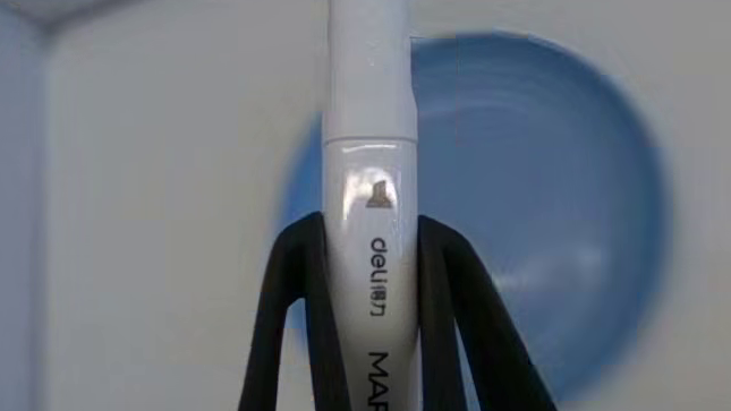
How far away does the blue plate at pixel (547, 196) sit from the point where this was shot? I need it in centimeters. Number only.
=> 37.5
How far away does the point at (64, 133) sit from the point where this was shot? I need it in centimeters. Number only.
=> 54.5
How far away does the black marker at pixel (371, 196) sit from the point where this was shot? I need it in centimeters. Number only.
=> 11.4
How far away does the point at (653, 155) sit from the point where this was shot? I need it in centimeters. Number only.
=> 36.1
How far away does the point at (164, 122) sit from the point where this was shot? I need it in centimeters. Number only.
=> 50.4
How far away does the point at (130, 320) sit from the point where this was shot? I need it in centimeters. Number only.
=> 47.6
